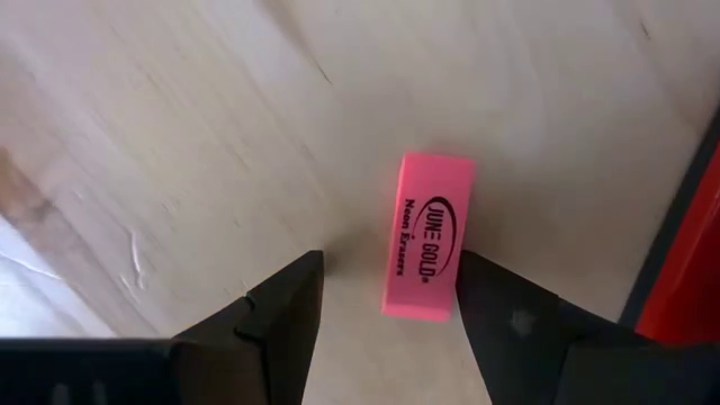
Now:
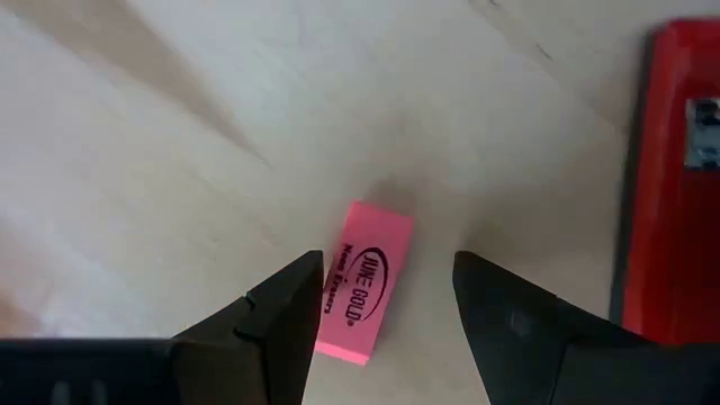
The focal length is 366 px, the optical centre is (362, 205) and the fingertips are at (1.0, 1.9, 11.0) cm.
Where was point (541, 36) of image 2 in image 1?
[651, 13]
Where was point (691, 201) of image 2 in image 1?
out of view
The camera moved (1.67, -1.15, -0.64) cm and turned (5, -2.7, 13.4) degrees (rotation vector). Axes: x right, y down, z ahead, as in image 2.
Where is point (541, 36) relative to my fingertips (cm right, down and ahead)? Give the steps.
Match in image 1: (651, 13)
Lens distortion: small
Without the rotation = (651, 13) rotated by (-5, 2.7, -13.4) degrees = (616, -16)
Disparity in x = 616 - 541 = 75 px
Pixels from centre = 616 - 362 = 254 px
Depth = (focal length * move right - pixels from centre * move ahead) / disparity = (366 * 1.67 - 254 * (-0.64)) / 75 = (611.22 - (-162.56)) / 75 = 773.78 / 75 = 10.3 cm
Right of the camera = (x - centre x) * depth / focal length = (541 - 362) * 10.3 / 366 = 5.0 cm
Down from the camera = (y - centre y) * depth / focal length = (36 - 205) * 10.3 / 366 = -4.8 cm
From the fingertips = (right, down, depth) - fingertips = (5.0, -4.8, 10.3) - (1.0, 1.9, 11.0) = (4.0, -6.7, -0.7) cm
If I closed now, would that point be between the fingertips? no
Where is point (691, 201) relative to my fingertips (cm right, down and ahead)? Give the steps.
Match in image 1: out of view, so can't triangulate
Depth: about 9.6 cm
Right of the camera = (x - centre x) * depth / focal length = (691 - 362) * 9.6 / 366 = 8.6 cm
Down from the camera = (y - centre y) * depth / focal length = (201 - 205) * 9.6 / 366 = -0.1 cm
From the fingertips = (right, down, depth) - fingertips = (8.6, -0.1, 9.6) - (1.0, 1.9, 11.0) = (7.6, -2.0, -1.4) cm
If I closed now, would that point be between the fingertips? no
